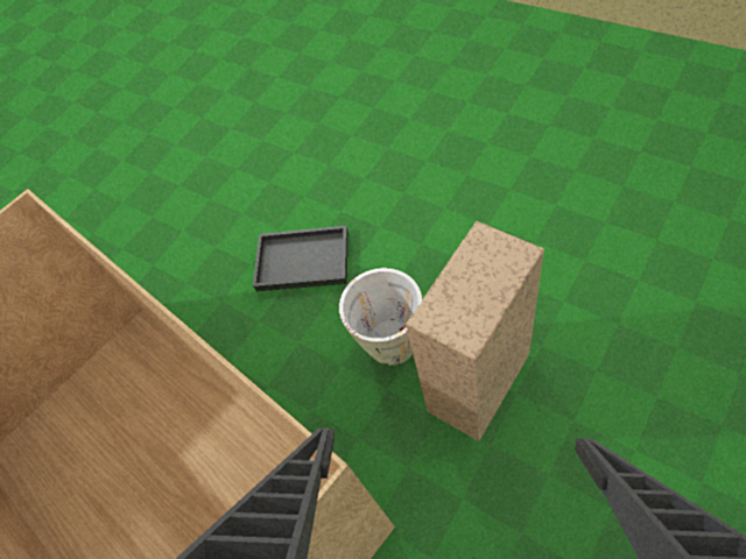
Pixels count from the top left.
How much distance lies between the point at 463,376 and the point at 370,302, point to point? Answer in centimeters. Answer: 16
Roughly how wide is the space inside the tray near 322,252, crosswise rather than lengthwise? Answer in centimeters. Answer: 6
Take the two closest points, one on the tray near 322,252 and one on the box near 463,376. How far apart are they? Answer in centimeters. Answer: 13
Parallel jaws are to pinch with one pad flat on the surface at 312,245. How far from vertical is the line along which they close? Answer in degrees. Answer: 0
